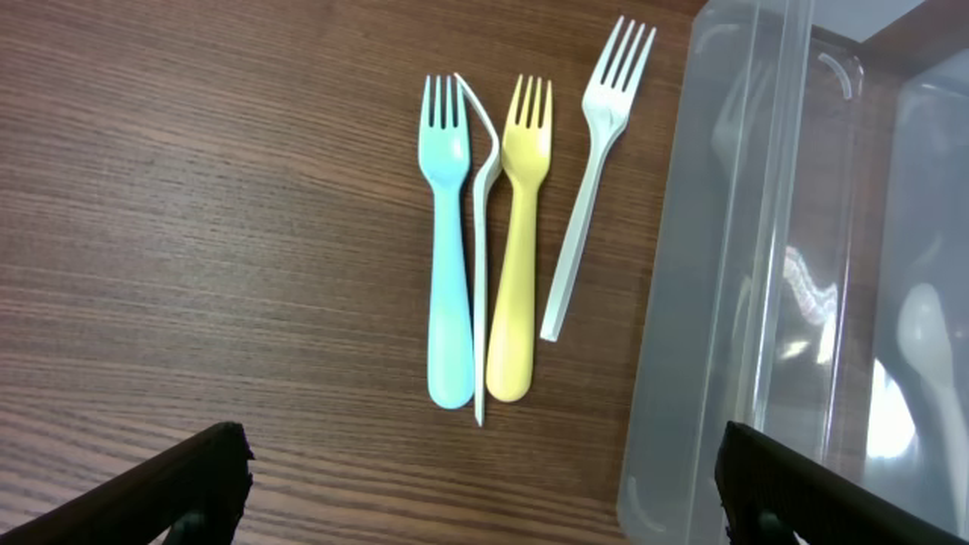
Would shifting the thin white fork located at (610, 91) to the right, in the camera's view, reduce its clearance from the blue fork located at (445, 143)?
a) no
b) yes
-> a
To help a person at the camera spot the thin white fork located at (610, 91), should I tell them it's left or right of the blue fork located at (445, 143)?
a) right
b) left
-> a
